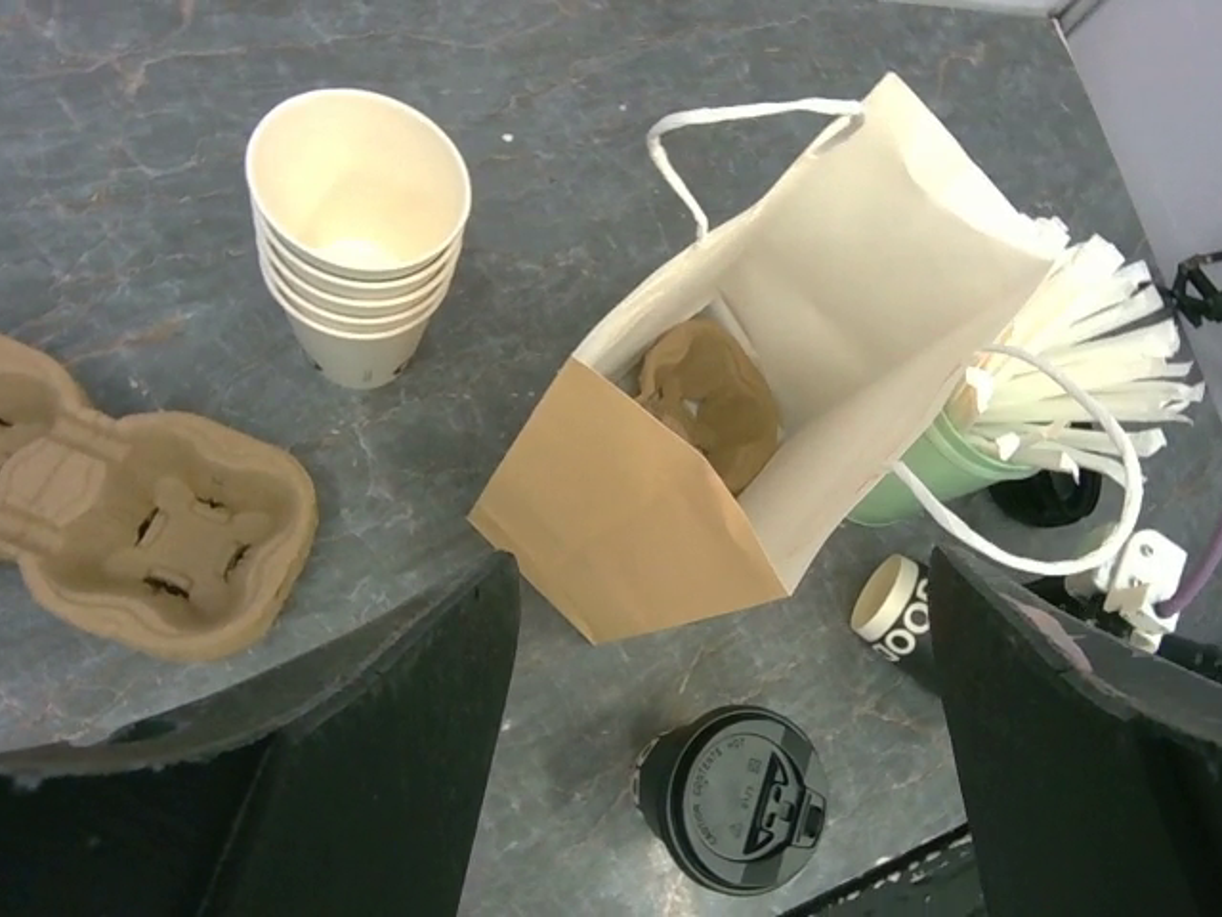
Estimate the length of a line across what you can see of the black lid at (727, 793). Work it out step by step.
Real span ≈ 7.9 cm
Edges: (675, 772), (820, 832)
Span in the image = √((820 - 675)² + (832 - 772)²) = 157 px
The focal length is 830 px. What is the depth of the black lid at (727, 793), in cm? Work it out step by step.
Depth = focal length · real span / span in the image = 830 · 7.9 / 157 = 41.8 cm
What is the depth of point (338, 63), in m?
0.553
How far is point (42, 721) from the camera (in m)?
0.398
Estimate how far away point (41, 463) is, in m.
0.365
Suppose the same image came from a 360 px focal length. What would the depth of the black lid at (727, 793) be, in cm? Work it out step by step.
Depth = focal length · real span / span in the image = 360 · 7.9 / 157 = 18.1 cm
